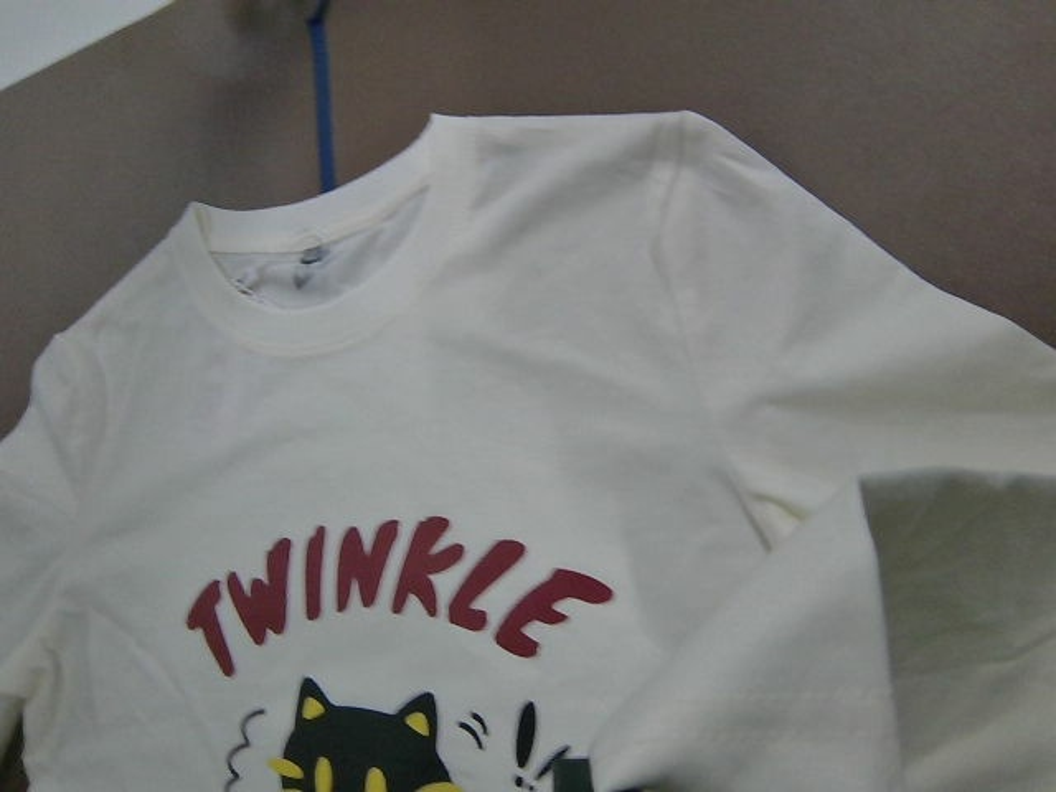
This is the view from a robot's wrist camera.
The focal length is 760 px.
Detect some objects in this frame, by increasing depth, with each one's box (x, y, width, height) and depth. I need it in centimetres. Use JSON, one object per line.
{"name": "white t-shirt", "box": [0, 112, 1056, 680], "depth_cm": 36.9}
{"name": "blue strip", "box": [307, 2, 30, 191], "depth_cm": 44.0}

